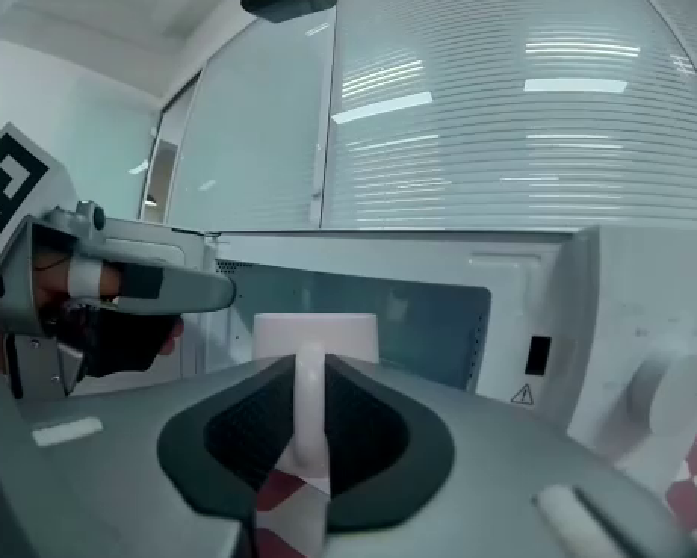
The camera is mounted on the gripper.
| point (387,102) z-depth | 513 mm |
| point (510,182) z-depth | 407 mm |
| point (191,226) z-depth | 959 mm |
